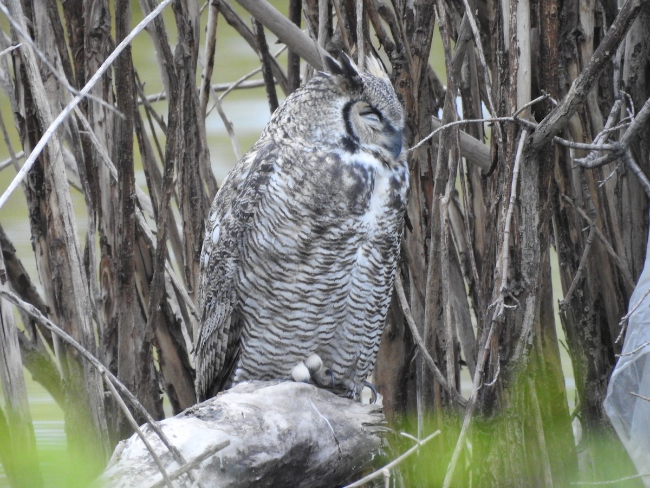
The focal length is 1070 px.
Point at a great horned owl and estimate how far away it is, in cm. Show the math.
Position in the image: (307, 238)
Endpoints: (263, 378), (367, 61)
Size in pixels = sqrt((367 - 263)^2 + (378 - 61)^2) = 334 px
True size: about 42.0 cm
Distance from the camera = focal length * true size / size in pixels = 1070 * 42.0 / 334 = 134.6 cm
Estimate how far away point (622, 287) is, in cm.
143.1
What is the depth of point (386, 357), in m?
1.551
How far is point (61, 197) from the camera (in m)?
1.322
